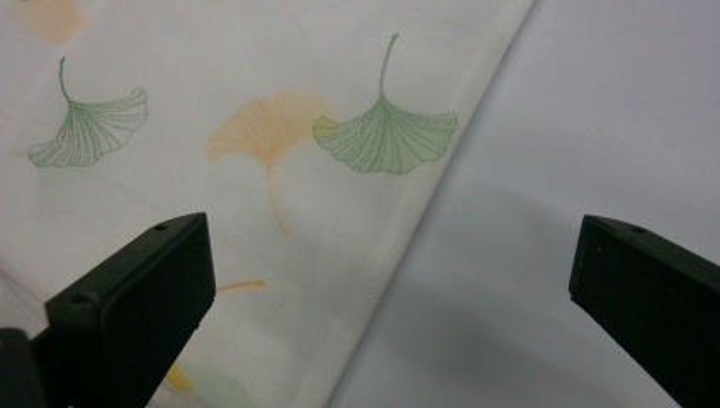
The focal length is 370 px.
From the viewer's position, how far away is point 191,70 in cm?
17.2

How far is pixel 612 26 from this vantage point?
5.99 inches

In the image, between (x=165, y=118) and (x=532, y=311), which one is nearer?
(x=532, y=311)

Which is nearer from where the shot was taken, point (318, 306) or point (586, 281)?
point (586, 281)

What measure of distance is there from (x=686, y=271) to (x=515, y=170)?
8.3cm

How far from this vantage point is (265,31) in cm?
17.2

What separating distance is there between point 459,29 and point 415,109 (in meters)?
0.042

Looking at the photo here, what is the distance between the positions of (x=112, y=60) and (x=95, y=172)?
0.189ft

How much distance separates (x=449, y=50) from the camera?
0.518ft

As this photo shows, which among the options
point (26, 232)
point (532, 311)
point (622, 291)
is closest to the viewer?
point (622, 291)

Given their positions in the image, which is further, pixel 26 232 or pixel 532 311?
pixel 26 232

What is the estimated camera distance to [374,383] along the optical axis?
13.0 centimetres

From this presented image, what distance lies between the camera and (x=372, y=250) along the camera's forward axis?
141 millimetres

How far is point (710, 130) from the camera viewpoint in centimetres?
13.7

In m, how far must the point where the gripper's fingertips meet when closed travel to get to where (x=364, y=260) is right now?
0.033

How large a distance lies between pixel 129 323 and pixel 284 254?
0.084m

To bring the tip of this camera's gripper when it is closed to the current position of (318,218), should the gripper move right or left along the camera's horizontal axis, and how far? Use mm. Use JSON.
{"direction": "left", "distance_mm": 25}

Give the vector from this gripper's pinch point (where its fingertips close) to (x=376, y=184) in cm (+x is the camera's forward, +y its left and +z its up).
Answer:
(3.5, 0.2, 1.4)

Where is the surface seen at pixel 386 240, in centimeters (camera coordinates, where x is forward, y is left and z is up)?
(14.1, -1.0, -1.4)

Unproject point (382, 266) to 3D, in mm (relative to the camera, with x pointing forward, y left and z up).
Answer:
(139, -9, -24)

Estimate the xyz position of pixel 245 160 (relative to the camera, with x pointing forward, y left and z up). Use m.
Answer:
(0.157, 0.049, 0.018)

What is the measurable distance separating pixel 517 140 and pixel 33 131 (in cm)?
21.9

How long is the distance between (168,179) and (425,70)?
120 millimetres

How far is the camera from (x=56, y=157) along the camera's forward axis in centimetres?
16.9

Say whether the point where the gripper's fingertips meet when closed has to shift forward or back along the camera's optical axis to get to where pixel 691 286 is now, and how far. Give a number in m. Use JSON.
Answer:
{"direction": "back", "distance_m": 0.051}

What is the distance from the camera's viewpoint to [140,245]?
0.073 m

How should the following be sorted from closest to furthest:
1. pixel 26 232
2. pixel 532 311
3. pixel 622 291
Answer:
pixel 622 291 → pixel 532 311 → pixel 26 232
